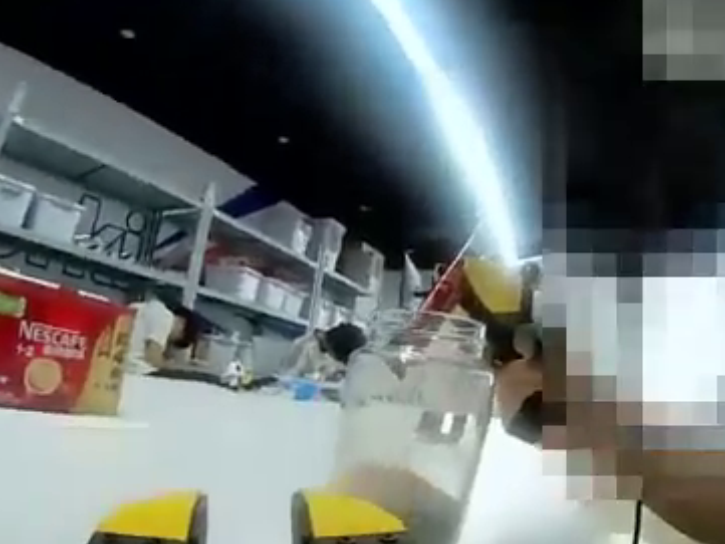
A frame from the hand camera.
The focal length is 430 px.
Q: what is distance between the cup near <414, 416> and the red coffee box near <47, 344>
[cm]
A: About 48.7cm
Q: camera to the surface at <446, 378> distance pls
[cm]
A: About 18.4cm
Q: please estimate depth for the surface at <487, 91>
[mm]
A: About 2514mm
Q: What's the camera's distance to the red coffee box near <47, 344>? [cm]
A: About 42.4cm
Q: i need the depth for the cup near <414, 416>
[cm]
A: About 17.9cm
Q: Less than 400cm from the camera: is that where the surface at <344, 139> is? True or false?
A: True
